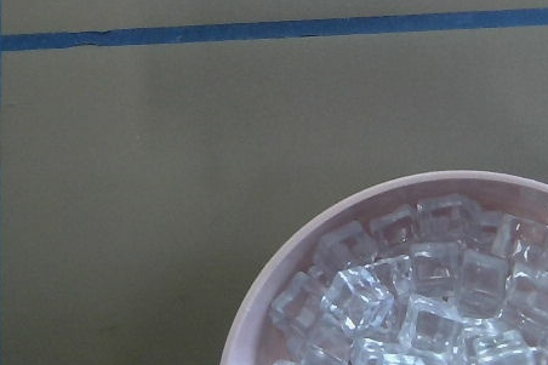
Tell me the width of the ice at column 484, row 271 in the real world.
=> Around 20 millimetres
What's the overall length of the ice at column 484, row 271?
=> Around 29 millimetres
